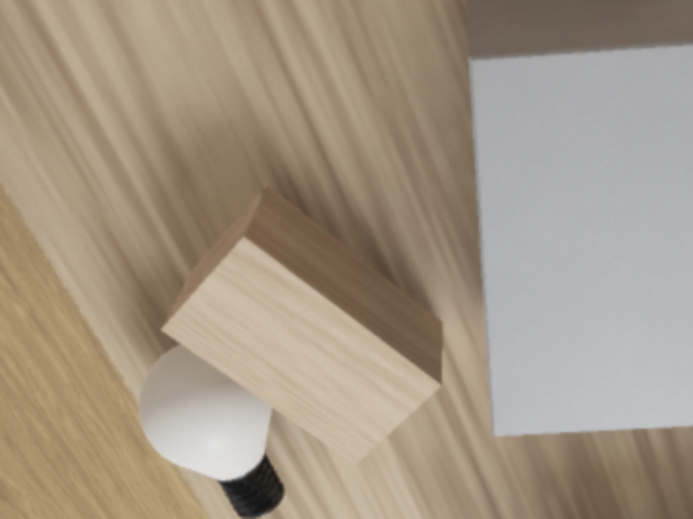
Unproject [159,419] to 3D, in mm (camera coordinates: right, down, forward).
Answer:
(-51, 44, 275)

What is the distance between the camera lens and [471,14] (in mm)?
228

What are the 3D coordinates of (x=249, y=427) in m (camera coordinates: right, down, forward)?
(-0.027, 0.047, 0.278)

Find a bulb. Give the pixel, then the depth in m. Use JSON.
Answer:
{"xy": [211, 429], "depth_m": 0.272}

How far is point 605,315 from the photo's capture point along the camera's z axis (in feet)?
0.718

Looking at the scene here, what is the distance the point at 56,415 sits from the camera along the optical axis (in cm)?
141.9

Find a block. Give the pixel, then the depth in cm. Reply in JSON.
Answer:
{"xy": [607, 201], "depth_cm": 20.6}

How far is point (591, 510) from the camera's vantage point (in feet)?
1.048

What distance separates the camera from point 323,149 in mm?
271

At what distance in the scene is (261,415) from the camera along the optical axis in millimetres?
282

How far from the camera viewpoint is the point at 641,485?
12.31 inches

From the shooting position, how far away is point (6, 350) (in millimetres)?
1376
